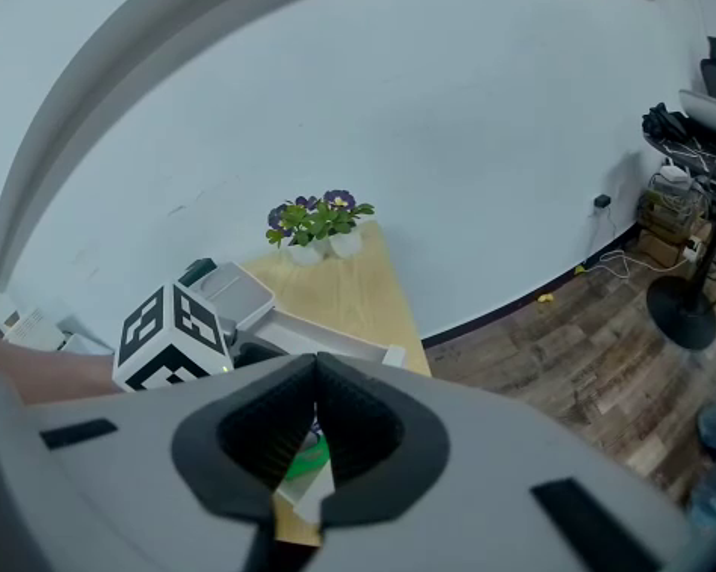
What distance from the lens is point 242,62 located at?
1.103ft

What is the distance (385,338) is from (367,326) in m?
0.04

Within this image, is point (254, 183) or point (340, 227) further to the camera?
point (254, 183)

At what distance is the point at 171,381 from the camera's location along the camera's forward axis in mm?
118

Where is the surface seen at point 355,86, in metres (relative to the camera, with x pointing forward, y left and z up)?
(0.426, -0.013, 0.475)

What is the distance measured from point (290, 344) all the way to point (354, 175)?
45.7cm

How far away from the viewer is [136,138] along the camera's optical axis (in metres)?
0.37

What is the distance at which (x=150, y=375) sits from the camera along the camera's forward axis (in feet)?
0.36

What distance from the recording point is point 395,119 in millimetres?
490

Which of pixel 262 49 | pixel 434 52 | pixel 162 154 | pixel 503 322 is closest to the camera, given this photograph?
pixel 262 49

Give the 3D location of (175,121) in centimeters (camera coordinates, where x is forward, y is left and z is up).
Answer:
(38.2, 47.3, 42.4)

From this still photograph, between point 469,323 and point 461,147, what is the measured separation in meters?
0.77

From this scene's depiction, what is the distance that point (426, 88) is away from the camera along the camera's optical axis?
1.471ft

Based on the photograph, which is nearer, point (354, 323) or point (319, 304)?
point (354, 323)

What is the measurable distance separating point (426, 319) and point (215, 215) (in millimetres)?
880

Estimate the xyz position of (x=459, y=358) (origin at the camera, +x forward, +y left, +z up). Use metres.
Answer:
(1.066, -0.482, -0.347)

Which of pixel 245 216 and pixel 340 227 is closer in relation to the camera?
pixel 340 227

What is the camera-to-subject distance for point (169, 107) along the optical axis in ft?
1.17

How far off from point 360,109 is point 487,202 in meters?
0.49

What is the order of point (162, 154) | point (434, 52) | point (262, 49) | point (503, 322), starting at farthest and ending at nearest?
1. point (503, 322)
2. point (162, 154)
3. point (434, 52)
4. point (262, 49)

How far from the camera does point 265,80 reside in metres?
0.38

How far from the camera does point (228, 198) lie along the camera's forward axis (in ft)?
1.79

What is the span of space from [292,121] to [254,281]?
40.7 cm
